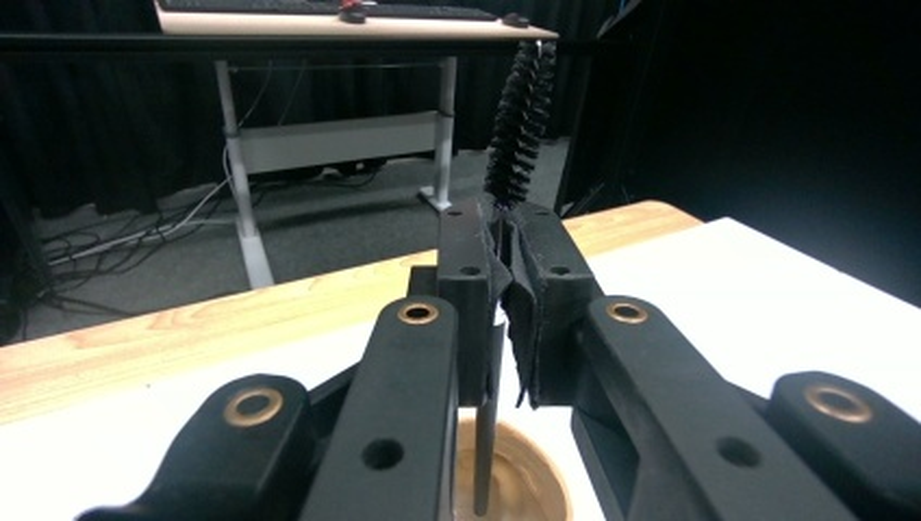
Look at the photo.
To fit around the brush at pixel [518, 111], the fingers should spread 1 centimeter.
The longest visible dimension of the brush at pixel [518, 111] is 4 centimeters.
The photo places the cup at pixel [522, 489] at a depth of 19 centimeters.
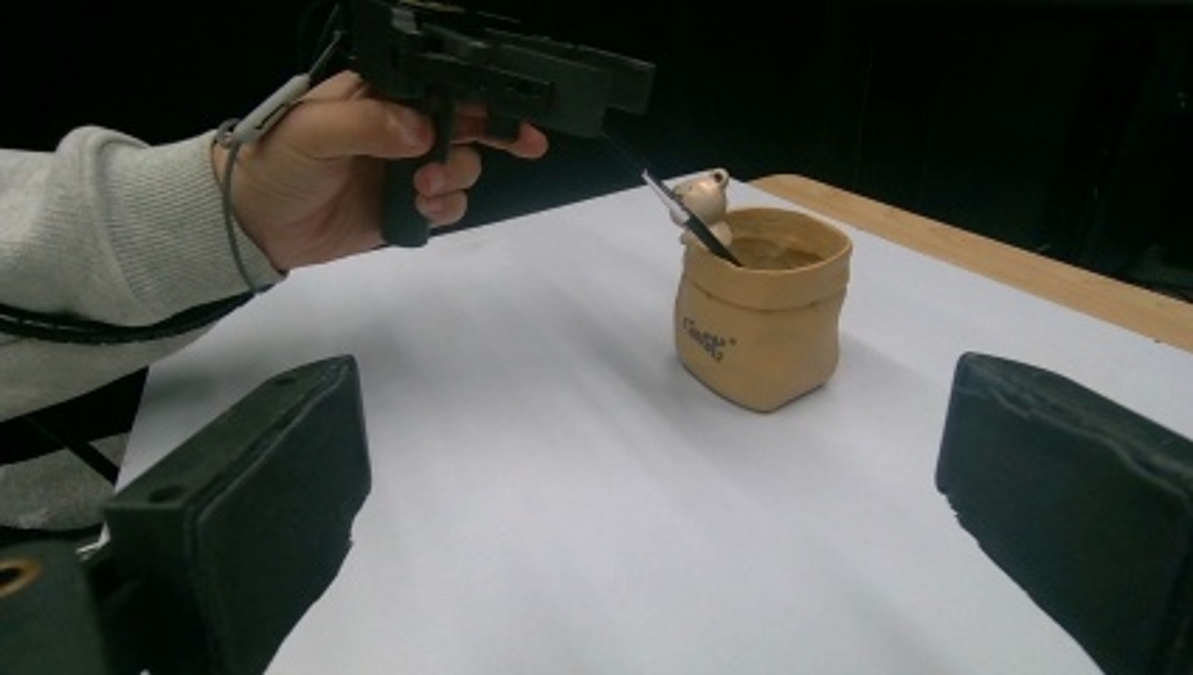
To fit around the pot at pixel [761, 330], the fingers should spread 8 centimeters.
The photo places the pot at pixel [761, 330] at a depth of 27 centimeters.
